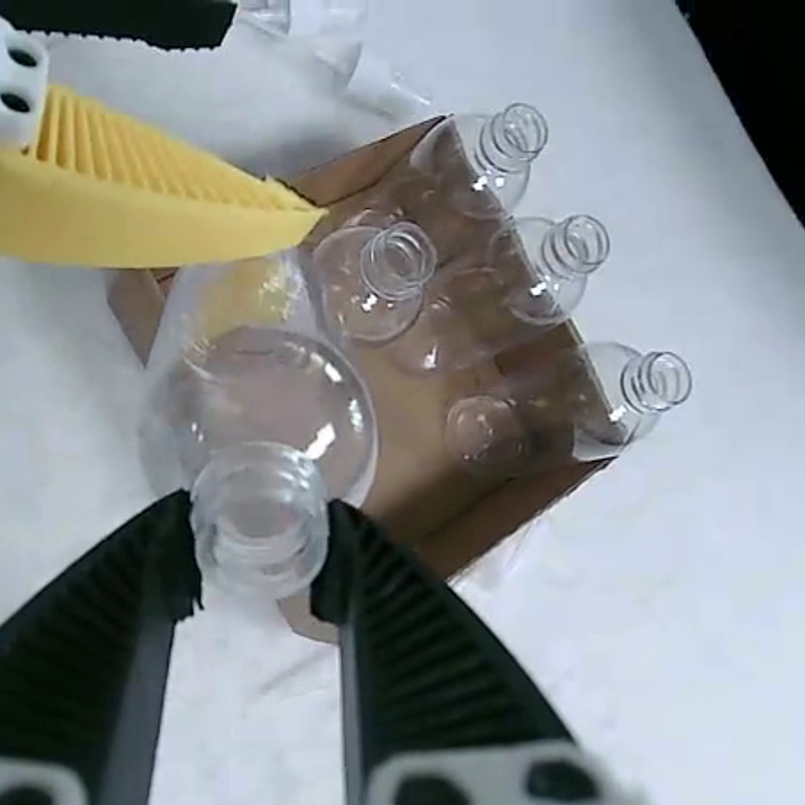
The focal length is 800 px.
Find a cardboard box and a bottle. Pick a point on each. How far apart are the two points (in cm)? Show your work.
Cardboard box: at (425, 498), depth ~ 35.7 cm
Bottle: at (374, 270), depth ~ 33.4 cm
Difference in the image plane ~ 10.0 cm
Depth difference = 35.7 - 33.4 = 2.3 cm
Total distance = sqrt(difference in the image plane**2 + depth difference**2) = sqrt(10.0**2 + 2.3**2) = 10.3 cm
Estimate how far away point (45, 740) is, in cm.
8.4
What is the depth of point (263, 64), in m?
0.375
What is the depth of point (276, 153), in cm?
36.9
